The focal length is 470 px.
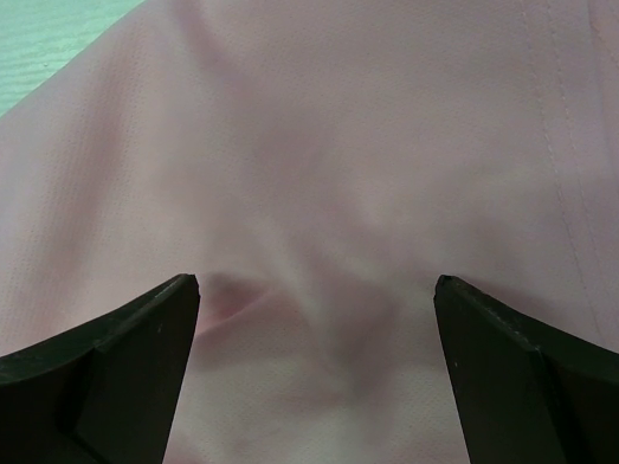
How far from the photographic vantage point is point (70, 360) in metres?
0.080

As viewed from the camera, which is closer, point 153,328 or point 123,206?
point 153,328

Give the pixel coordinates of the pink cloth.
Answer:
[330, 175]

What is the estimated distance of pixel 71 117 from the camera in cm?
15.7

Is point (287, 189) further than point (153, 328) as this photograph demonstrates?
Yes

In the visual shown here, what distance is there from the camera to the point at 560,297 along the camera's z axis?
0.151 meters

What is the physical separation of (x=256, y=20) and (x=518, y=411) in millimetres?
132

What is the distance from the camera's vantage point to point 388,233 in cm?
15.3

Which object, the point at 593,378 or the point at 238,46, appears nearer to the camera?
the point at 593,378

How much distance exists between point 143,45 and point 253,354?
110mm

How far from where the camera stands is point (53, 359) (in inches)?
3.21

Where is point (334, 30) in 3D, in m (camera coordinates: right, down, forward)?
(0.008, -0.064, 0.146)

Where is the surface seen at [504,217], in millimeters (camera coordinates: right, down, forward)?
(63, -5, 149)

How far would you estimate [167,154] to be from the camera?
0.155 metres

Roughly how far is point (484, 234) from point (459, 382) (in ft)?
0.166

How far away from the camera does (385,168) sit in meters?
0.151

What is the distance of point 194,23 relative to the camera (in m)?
0.151

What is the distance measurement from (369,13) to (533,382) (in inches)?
4.59
